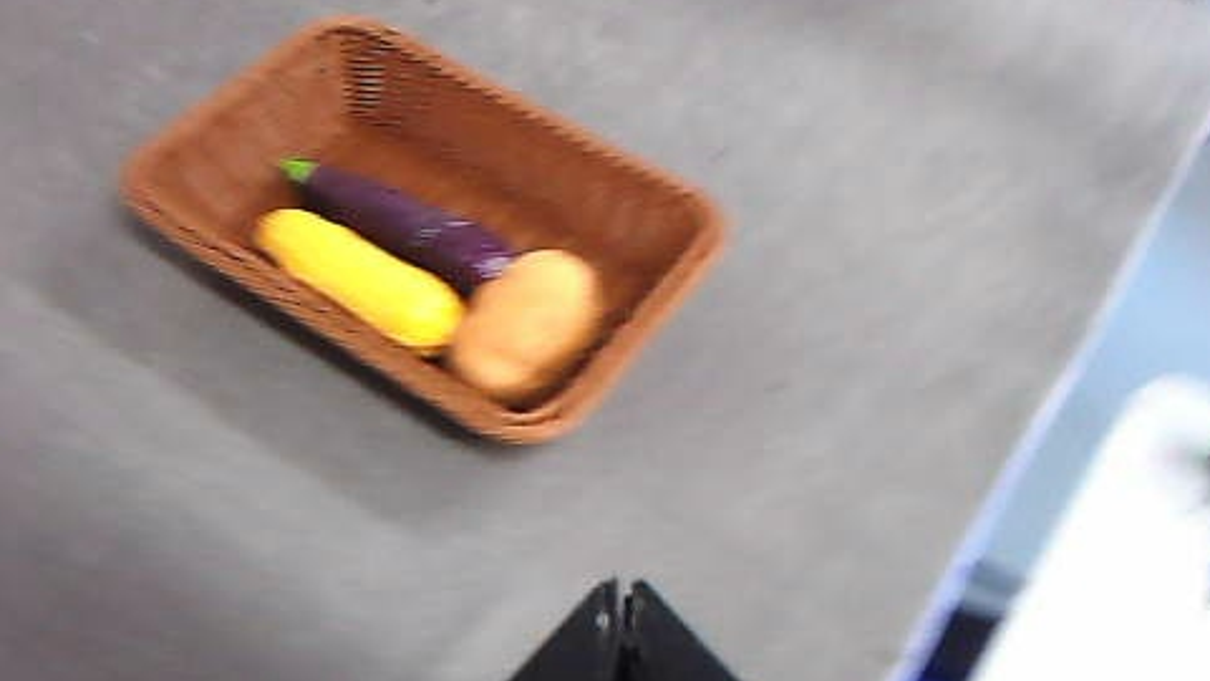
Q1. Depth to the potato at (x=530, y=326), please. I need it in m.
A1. The depth is 0.579 meters.

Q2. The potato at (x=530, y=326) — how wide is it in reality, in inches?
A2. Around 2.4 inches across.

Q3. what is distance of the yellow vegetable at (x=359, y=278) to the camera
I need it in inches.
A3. Approximately 23.7 inches.

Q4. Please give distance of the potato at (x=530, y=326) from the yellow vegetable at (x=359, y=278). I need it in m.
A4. roughly 0.098 meters

